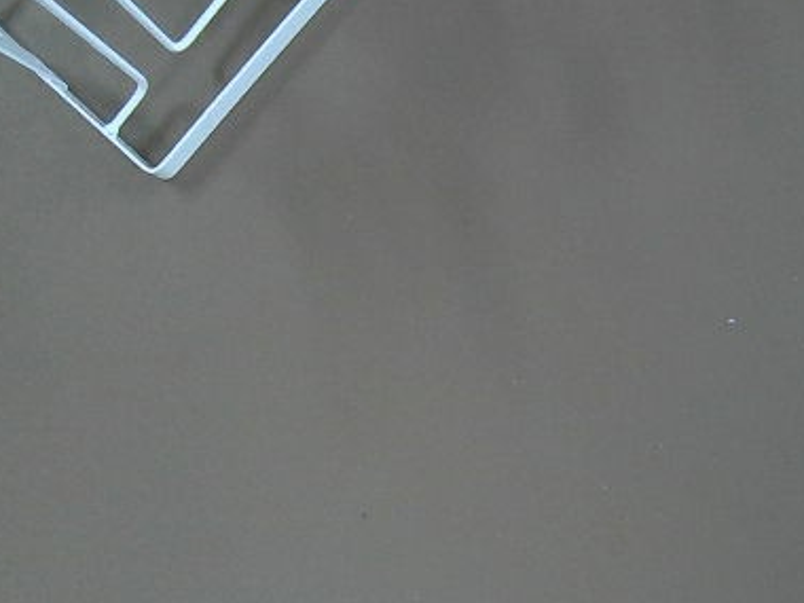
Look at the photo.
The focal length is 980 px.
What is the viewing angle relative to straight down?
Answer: 9°.
